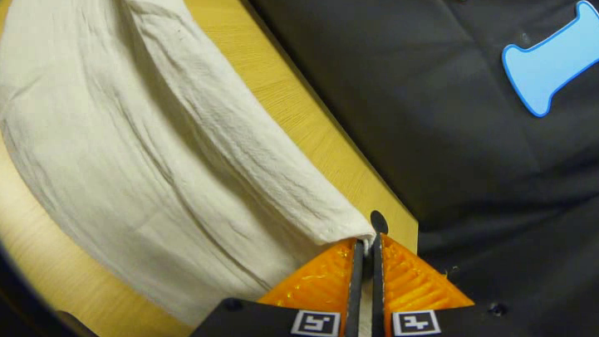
> Am I right that point (473,280) is closer to the camera than point (567,202), or not?
no
> Am I right that point (287,21) is closer to the camera than point (475,90), or not?
no
> What is the distance between the camera and point (543,279)?
458 mm
> Could you estimate how far point (399,81) is from the camera?
431 mm
> What's the camera depth reading for point (575,210)?
425 mm
